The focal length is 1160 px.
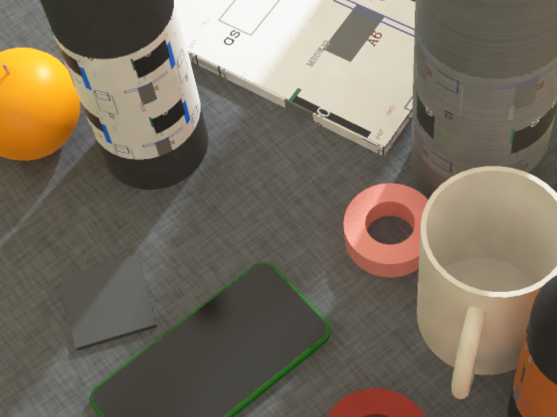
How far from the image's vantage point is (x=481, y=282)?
2.441 ft

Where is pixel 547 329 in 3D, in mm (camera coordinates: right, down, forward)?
(130, 59, 569)

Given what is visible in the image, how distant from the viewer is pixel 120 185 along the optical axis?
808mm

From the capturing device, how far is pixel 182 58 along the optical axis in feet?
2.37

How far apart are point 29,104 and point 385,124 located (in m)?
0.24

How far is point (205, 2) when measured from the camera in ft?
2.85

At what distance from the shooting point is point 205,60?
0.84m

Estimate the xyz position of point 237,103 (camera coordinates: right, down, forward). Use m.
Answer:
(-0.030, -0.075, 0.834)

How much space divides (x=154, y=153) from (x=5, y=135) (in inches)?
4.03

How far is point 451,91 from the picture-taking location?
0.66 meters

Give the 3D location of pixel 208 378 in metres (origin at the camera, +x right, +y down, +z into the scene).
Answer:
(-0.044, 0.106, 0.722)

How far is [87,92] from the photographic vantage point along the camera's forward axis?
28.16 inches

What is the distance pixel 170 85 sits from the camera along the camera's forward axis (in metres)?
0.72

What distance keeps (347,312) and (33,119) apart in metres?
0.24

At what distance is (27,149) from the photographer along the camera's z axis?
0.78 meters
